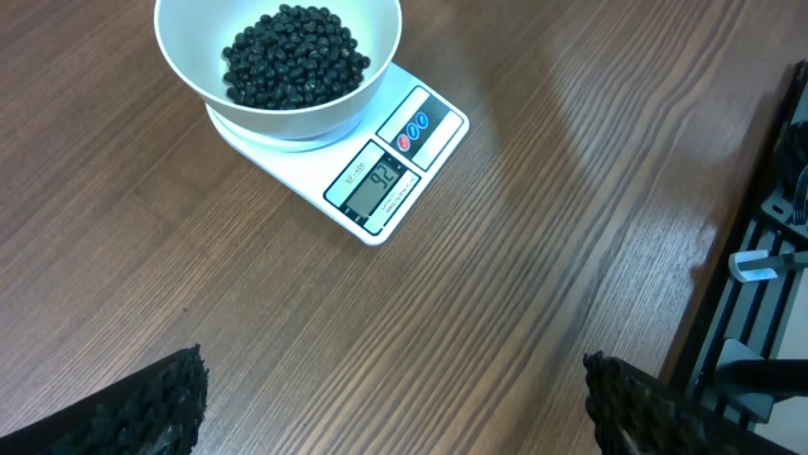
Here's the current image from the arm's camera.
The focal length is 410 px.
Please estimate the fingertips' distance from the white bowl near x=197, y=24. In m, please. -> 0.32 metres in a straight line.
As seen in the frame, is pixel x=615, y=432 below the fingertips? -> Yes.
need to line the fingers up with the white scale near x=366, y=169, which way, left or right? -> Left for the white scale near x=366, y=169.
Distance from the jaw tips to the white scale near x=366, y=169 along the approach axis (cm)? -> That'd be 26 centimetres.
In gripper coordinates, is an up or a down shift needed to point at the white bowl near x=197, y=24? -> It's up.
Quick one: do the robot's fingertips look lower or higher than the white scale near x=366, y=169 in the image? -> In the image, the robot's fingertips appear lower than the white scale near x=366, y=169.
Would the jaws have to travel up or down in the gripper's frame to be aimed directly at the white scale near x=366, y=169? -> It's down.
